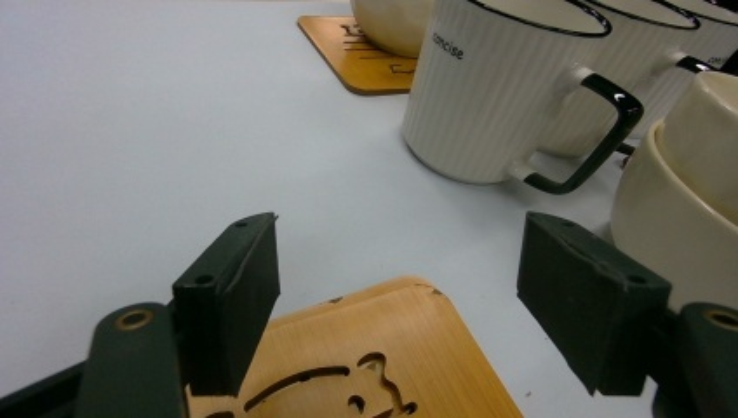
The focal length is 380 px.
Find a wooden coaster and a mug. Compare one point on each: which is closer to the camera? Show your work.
Wooden coaster: pixel (373, 72), depth ≈ 30.4 cm
Mug: pixel (505, 47), depth ≈ 17.2 cm
Comparison: 17.2 < 30.4
Answer: mug
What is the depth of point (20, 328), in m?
0.131
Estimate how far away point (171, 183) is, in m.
0.189
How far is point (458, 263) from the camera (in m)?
0.188
